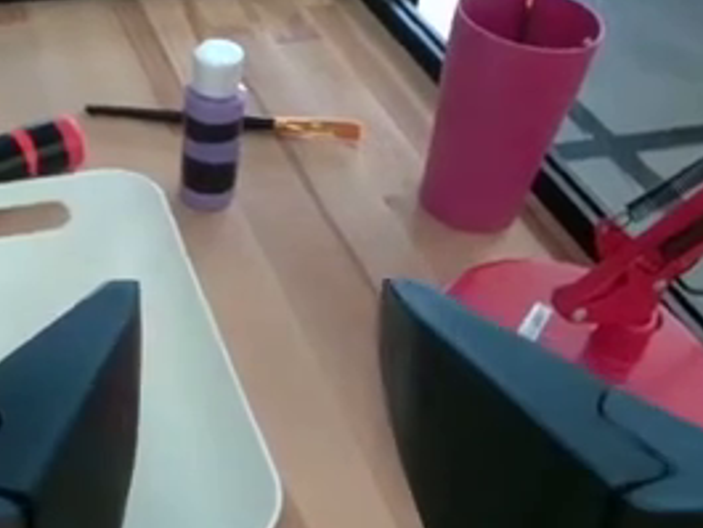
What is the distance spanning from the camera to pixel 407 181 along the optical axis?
0.556m

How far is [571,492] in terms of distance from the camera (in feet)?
0.239

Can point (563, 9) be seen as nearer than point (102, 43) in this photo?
Yes

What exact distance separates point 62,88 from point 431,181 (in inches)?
10.15

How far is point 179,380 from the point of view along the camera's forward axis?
37.3 cm

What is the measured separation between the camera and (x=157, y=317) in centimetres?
39.6

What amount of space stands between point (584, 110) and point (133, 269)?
204.1 centimetres

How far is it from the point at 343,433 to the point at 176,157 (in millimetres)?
218

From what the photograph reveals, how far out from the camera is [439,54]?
65.1 cm

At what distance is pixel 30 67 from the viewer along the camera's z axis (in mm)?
581

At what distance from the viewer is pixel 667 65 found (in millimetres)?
2540

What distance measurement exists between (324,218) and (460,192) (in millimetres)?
79

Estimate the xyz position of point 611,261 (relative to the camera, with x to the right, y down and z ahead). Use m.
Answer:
(0.109, -0.002, 0.397)

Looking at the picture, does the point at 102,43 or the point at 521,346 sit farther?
the point at 102,43

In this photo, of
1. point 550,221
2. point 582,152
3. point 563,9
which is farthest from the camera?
point 582,152

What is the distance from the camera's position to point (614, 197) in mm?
2041

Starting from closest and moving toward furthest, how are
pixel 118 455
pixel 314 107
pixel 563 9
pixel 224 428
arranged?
pixel 118 455
pixel 224 428
pixel 563 9
pixel 314 107

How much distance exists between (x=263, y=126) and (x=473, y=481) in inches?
19.63

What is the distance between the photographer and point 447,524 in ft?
0.318

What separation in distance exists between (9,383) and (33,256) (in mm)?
346

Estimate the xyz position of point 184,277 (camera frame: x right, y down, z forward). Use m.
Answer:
(-0.070, 0.006, 0.358)

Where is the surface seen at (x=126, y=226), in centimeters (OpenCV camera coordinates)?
(-10.7, -1.7, 39.9)

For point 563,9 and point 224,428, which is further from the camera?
point 563,9
